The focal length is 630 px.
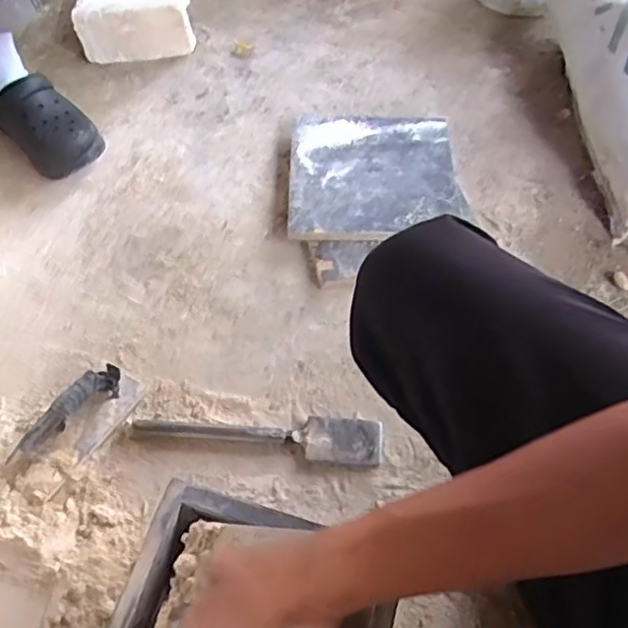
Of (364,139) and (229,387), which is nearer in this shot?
(229,387)

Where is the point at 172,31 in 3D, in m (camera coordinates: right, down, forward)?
(-0.240, -0.482, 1.062)

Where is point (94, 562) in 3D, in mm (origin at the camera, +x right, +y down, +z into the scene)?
(-236, 268, 675)

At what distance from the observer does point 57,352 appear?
0.828 m

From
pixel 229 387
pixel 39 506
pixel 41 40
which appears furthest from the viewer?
pixel 41 40

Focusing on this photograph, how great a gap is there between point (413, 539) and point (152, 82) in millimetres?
968

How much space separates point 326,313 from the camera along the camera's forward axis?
846 millimetres

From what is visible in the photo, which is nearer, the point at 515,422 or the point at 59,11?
the point at 515,422

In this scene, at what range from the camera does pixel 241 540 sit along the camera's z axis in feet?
1.738

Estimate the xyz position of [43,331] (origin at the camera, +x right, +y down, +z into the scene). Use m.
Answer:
(-0.365, 0.023, 0.844)

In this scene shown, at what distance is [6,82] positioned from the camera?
936 millimetres

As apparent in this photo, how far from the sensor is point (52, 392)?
80.1 cm

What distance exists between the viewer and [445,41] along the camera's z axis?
110.9 centimetres

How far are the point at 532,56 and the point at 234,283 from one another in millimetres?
669

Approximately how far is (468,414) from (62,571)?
18.66 inches

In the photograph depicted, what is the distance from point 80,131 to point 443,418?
0.737 meters

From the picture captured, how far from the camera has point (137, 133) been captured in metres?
1.009

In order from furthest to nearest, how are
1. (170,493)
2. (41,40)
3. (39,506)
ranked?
1. (41,40)
2. (39,506)
3. (170,493)

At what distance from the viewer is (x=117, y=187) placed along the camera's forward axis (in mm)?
947

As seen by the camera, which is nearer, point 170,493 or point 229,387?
point 170,493

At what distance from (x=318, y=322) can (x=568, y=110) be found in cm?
54.8

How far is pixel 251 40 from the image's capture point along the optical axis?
114.1 cm

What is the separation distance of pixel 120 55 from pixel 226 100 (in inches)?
8.72
